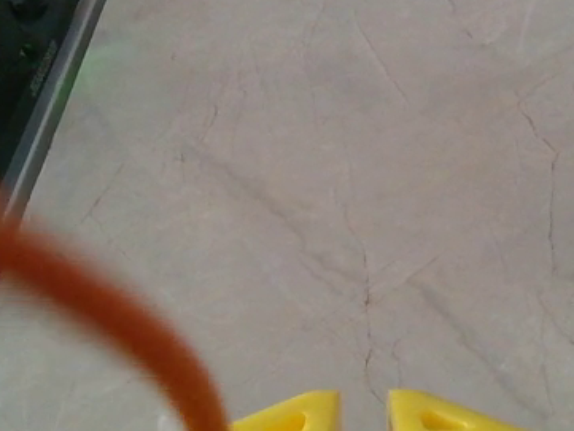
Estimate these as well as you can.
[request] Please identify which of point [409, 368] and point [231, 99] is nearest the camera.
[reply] point [409, 368]
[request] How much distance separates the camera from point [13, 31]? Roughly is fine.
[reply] about 0.34 m
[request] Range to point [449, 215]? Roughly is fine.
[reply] about 0.24 m
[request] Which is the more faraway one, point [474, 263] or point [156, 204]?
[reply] point [156, 204]
